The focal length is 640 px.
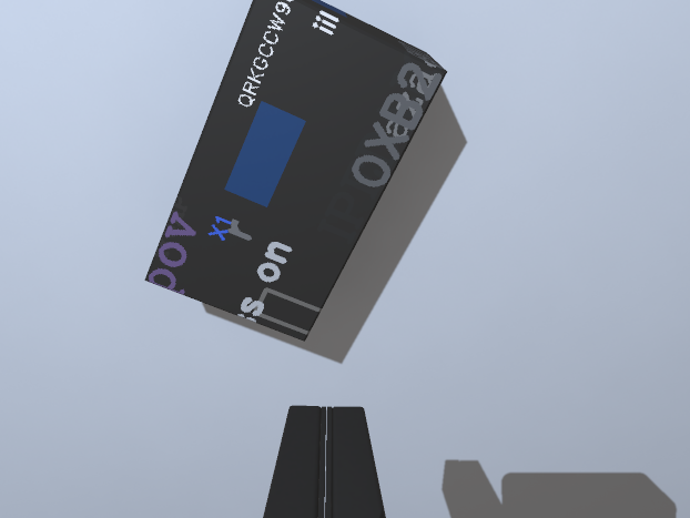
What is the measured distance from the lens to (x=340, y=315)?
252mm

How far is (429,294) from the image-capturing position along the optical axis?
249mm

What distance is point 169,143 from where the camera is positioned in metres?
0.219

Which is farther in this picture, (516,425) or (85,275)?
(516,425)

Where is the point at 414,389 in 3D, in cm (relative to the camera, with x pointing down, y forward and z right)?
(5.5, 26.9, 2.9)

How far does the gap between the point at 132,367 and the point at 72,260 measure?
0.170 ft

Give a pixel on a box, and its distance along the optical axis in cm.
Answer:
(292, 160), 18.4 cm

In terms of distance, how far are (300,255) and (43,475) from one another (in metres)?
0.177

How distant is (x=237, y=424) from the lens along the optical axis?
0.899ft

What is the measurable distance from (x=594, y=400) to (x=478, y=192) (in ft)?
0.364

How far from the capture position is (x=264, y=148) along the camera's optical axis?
0.182 meters

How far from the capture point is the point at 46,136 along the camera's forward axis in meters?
0.216

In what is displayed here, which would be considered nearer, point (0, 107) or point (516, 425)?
point (0, 107)

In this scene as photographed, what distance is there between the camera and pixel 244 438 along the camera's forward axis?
27.8cm

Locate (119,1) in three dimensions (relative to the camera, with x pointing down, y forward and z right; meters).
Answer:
(-0.082, 0.199, -0.072)

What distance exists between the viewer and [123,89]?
0.691ft

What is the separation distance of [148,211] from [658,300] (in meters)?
0.199
